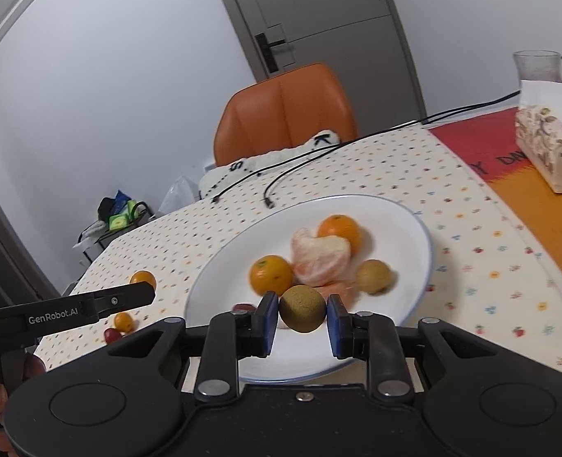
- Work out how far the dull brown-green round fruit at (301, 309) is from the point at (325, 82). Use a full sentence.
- Taking depth into account, the dull brown-green round fruit at (301, 309) and the point at (325, 82) are 79.0cm apart.
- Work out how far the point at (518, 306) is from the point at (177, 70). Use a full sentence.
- Taking depth into account, the point at (518, 306) and the point at (177, 70) are 185.9cm apart.
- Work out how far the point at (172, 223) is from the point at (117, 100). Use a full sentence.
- Taking depth into account, the point at (172, 223) and the point at (117, 100) are 155.5cm apart.
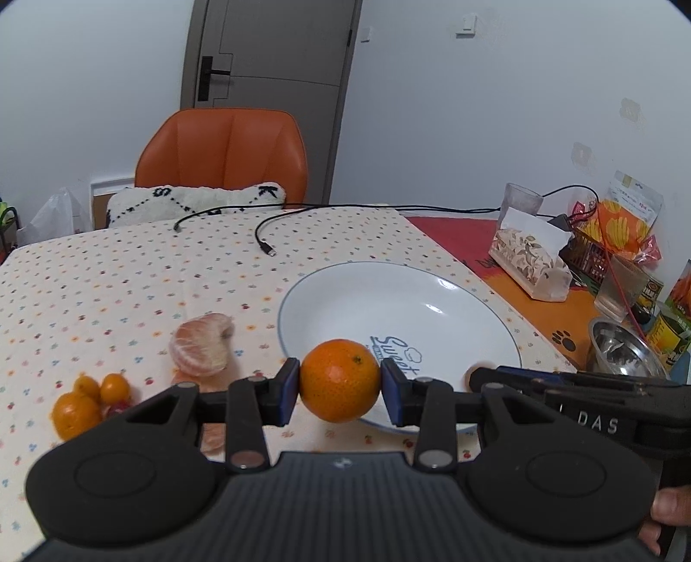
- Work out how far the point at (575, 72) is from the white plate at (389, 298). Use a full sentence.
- Taking depth into account, the point at (575, 72) and the white plate at (389, 298) are 86.6cm apart.
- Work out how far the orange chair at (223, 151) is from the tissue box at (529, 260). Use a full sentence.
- Taking depth into account, the orange chair at (223, 151) and the tissue box at (529, 260) are 78.5cm apart.
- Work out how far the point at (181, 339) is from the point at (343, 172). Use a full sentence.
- Taking depth into account, the point at (181, 339) and the point at (343, 172) are 167.0cm apart.
